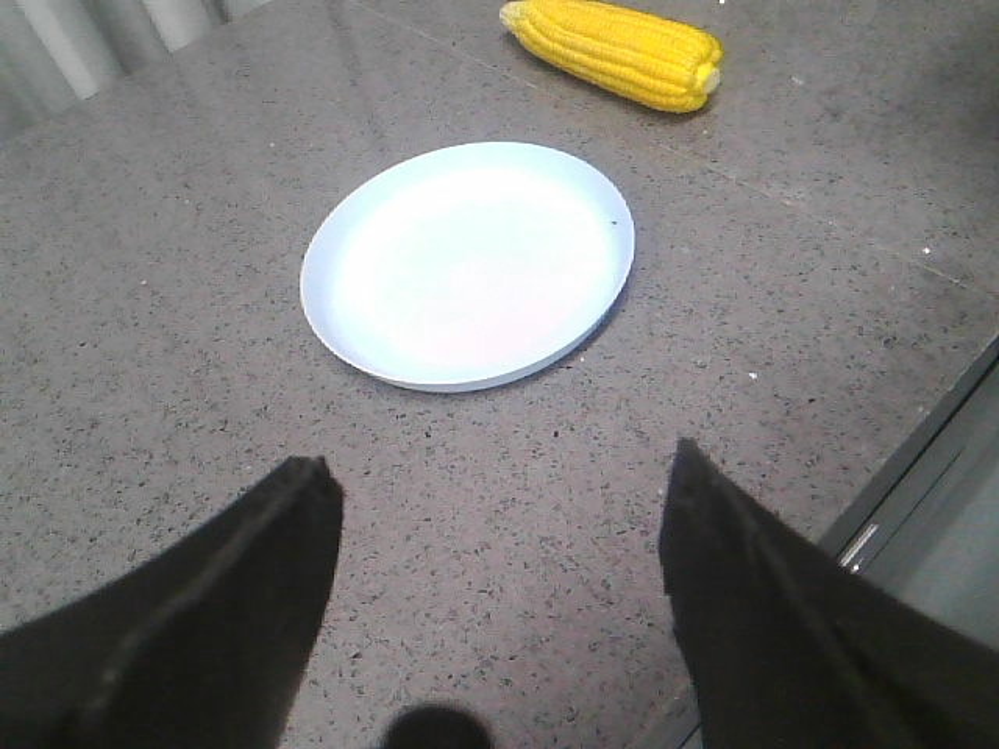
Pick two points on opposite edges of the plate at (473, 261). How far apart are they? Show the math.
True size: about 17.9 cm
Edge pixels: (303, 266), (629, 266)
Size in the image = 629 - 303 = 326 px
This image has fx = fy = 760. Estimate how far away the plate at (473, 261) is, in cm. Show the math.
Depth = focal length * true size / size in the image = 760 * 17.9 / 326 = 41.7 cm
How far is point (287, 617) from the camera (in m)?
0.099
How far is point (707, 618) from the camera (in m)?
0.102
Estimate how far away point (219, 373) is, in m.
0.410
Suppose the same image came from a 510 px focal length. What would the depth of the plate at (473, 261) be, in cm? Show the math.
Depth = focal length * true size / size in the image = 510 * 17.9 / 326 = 28.0 cm
